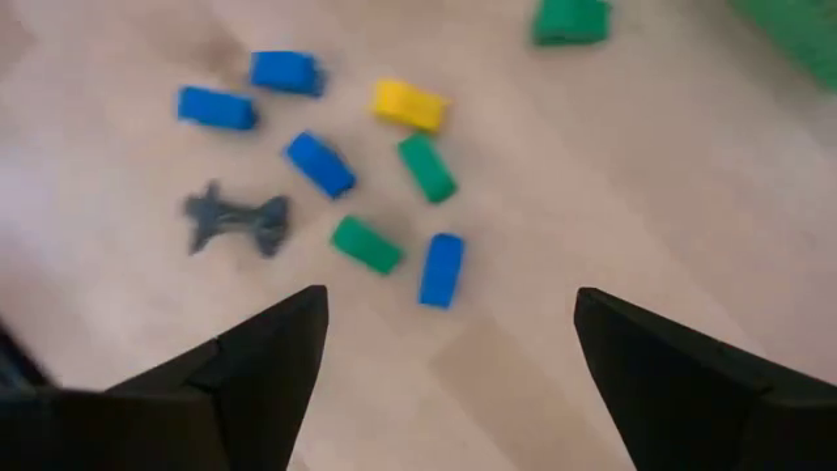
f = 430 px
**Question:** Is the gripper lined up with the grey claw-like stapler remover seen at (236, 219) to within 4.8 centimeters? (Y/N)
**Answer:** N.

**Question:** How far should the end effector advance along its axis to be level with the grey claw-like stapler remover seen at (236, 219)? Use centimetres.
**Answer:** 13.6

